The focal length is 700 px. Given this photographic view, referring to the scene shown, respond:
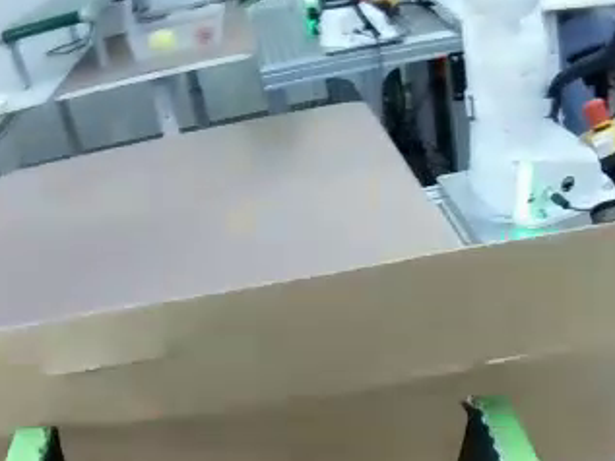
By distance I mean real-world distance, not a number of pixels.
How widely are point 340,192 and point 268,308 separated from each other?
670 mm

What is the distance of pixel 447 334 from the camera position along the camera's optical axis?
0.12m

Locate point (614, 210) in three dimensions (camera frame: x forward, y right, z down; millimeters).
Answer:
(768, 357, -25)

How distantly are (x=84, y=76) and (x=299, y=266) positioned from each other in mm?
1380

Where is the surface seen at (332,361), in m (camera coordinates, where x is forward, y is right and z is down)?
(0.122, 0.005, 0.023)

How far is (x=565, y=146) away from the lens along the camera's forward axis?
907 mm

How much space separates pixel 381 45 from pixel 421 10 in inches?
17.43

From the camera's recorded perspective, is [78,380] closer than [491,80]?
Yes

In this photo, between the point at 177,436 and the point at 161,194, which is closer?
the point at 177,436

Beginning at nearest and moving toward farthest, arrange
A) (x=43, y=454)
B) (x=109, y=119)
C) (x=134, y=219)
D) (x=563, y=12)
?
(x=43, y=454), (x=134, y=219), (x=563, y=12), (x=109, y=119)

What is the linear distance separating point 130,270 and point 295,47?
4.459 ft

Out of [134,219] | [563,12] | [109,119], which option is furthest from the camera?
[109,119]

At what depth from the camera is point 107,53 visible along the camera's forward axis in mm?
1936

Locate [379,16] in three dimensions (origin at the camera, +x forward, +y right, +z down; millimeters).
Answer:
(1923, 211, -602)

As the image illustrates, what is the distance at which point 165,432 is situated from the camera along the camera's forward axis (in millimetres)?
131

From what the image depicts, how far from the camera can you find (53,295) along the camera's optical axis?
2.210 feet

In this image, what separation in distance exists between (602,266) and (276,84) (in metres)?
1.75

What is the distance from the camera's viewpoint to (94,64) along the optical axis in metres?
1.89

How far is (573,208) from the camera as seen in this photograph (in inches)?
33.70

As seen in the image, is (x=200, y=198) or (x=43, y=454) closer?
(x=43, y=454)

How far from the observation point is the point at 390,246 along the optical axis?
26.24 inches

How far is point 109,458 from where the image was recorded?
0.14 metres

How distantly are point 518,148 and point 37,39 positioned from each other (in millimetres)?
1878
